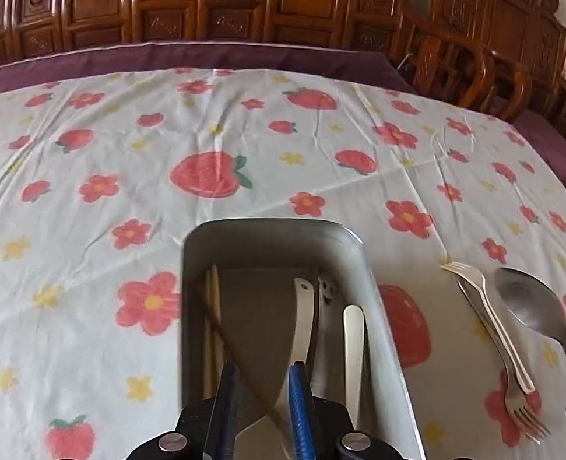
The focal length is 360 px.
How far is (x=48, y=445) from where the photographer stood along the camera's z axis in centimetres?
16.0

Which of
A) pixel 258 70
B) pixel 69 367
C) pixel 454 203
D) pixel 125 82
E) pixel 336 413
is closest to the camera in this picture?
pixel 336 413

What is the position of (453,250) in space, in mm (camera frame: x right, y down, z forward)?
(174, 16, 337)

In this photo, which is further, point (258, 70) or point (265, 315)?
point (258, 70)

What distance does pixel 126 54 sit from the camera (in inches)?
36.00

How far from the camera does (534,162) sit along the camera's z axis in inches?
22.12

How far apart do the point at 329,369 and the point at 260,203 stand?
0.557ft

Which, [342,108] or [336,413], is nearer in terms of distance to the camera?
[336,413]

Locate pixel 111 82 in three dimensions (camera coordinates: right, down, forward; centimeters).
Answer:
(-27.7, -25.5, 51.2)

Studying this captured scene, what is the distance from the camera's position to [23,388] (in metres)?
0.181

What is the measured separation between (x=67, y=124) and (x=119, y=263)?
27.8 cm

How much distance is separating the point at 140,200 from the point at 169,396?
19.2 cm

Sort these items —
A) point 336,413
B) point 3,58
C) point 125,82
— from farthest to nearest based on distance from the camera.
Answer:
point 3,58 → point 125,82 → point 336,413

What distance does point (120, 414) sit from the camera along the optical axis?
0.186m

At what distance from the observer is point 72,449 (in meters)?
0.163

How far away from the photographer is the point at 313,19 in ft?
3.492

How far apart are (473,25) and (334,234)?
1.346 meters

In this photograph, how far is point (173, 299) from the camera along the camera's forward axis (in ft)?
0.829

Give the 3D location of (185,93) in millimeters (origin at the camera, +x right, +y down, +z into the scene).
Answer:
(-139, -206, 491)

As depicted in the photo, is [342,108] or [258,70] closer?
[342,108]

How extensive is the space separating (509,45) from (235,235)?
1.499 m

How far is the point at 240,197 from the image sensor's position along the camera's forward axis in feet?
1.115

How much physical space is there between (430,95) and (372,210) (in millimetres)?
741
